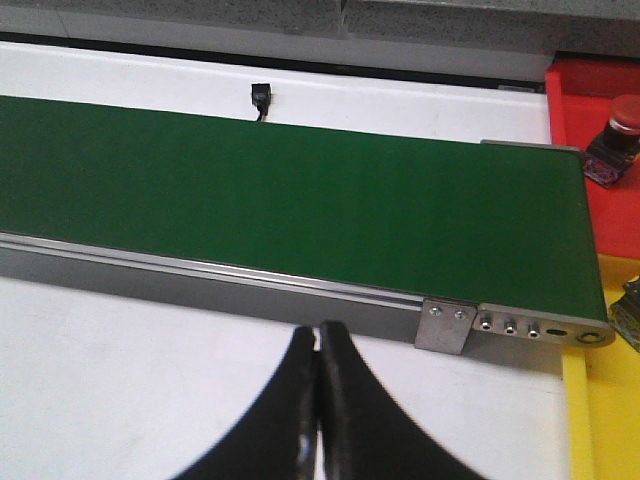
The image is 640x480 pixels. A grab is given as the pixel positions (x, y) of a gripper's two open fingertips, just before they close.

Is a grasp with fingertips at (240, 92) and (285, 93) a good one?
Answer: Yes

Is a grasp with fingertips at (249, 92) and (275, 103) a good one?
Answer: Yes

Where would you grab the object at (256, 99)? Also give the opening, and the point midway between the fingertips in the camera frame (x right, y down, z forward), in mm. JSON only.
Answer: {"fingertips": [[252, 113], [271, 85]], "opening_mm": 52, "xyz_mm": [-61, -144, 549]}

